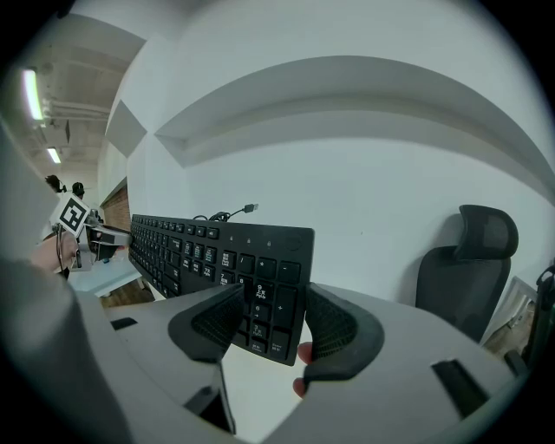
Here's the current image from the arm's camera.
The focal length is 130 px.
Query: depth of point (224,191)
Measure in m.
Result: It's 0.494 meters away.
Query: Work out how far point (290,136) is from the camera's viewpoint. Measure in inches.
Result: Its depth is about 15.1 inches.
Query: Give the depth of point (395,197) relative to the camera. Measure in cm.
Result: Depth: 31.7 centimeters.
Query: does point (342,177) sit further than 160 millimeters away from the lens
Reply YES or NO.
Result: YES
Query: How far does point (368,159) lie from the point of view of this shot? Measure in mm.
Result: I'd estimate 325 millimeters.
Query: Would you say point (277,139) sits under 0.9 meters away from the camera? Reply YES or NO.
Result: YES
